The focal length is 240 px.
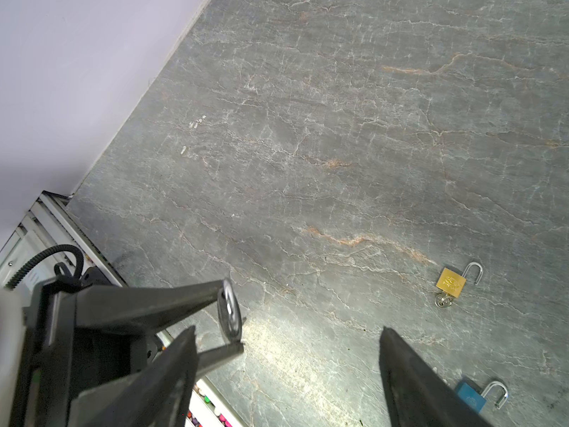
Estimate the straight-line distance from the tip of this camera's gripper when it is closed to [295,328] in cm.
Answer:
25.4

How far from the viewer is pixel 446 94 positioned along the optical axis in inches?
13.32

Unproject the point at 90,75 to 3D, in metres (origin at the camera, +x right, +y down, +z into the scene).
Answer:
(-0.371, -0.246, 0.452)

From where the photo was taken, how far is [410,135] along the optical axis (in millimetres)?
340

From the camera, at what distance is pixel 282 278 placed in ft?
1.14

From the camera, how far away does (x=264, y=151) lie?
0.40 meters

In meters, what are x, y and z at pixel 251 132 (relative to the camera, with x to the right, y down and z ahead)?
(-0.057, -0.131, 0.410)

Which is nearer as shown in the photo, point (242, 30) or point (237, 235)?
point (237, 235)

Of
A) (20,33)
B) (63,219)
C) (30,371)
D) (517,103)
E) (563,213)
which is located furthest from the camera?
(63,219)

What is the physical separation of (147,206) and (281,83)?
0.32 m

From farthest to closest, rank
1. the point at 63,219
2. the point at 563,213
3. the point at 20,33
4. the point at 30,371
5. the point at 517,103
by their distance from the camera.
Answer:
the point at 63,219
the point at 20,33
the point at 517,103
the point at 563,213
the point at 30,371

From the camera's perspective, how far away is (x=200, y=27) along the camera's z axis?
0.50m

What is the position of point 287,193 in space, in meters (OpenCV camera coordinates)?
(0.006, -0.030, 0.371)

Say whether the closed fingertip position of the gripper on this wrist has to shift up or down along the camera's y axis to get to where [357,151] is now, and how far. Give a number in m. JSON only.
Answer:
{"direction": "up", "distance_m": 0.135}

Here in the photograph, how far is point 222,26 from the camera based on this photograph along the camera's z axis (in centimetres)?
48.0

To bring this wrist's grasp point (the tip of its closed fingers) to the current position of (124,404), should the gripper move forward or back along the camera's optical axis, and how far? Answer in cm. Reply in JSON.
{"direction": "back", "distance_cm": 3.2}

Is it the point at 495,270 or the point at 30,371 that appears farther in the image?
the point at 495,270

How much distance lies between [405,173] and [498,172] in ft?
0.36

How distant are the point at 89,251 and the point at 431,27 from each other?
686mm

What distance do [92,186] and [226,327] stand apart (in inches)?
19.59

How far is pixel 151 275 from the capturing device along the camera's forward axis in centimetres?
40.5

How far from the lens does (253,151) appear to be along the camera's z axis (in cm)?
40.1

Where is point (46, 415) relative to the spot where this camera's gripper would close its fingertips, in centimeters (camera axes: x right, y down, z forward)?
(-11.1, 4.0, 1.9)

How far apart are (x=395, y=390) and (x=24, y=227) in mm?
717

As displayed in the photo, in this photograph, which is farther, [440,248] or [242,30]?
[242,30]

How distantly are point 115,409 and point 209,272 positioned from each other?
0.33 meters

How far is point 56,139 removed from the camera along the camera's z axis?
18.39 inches
